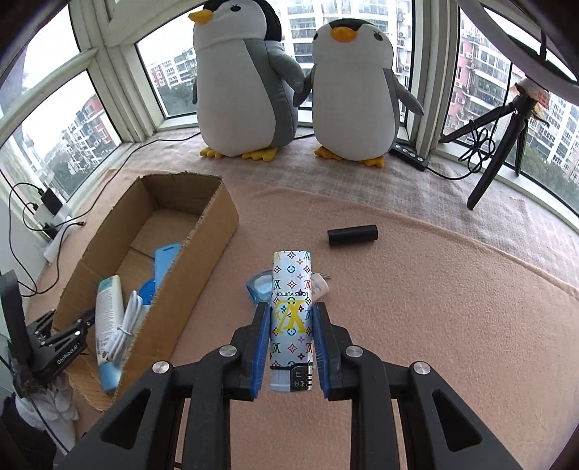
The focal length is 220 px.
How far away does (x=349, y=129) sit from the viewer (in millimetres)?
255

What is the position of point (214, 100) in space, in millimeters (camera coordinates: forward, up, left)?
(265, 225, 114)

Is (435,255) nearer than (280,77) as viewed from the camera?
Yes

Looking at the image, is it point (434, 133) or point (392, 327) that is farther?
point (434, 133)

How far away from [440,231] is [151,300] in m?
0.33

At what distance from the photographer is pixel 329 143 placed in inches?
11.39

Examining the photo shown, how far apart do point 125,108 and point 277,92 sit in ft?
1.65

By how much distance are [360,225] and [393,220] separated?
4.0 cm

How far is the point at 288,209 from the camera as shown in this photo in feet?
0.86

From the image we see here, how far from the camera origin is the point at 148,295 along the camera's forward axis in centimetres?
20.2

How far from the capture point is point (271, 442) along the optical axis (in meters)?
0.13

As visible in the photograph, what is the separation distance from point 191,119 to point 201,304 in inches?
19.57

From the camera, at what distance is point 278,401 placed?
0.15 m

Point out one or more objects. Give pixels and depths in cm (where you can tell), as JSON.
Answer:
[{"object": "black cylinder", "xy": [352, 234], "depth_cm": 21.7}, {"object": "blue glass bottle", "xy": [258, 287]}, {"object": "black tripod", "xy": [507, 144]}, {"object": "patterned lighter", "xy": [291, 289], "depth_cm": 11.8}, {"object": "small pink tube", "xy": [320, 289], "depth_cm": 18.6}]

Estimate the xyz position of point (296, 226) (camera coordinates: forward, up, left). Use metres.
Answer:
(0.248, 0.027, -0.007)

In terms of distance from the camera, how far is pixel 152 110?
0.46 m

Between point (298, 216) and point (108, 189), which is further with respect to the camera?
point (108, 189)

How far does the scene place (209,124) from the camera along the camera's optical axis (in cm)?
30.2
